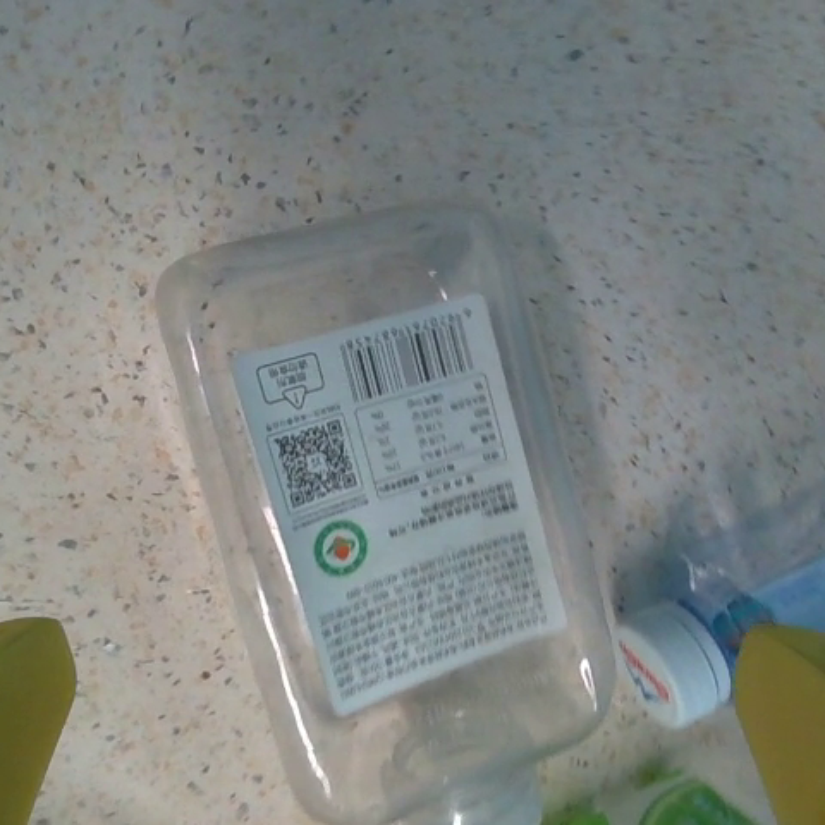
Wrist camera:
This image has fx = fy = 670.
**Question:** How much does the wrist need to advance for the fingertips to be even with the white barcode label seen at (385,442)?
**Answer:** 6.5 centimetres

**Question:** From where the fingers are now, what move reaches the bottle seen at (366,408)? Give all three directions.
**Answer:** Left by 0.8 centimetres, up by 0.5 centimetres and forward by 6.7 centimetres

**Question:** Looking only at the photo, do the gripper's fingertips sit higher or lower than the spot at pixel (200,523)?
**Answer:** Lower

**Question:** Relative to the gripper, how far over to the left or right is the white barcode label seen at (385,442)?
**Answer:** Left by 0.4 centimetres

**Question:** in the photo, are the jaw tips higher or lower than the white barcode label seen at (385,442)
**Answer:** Lower

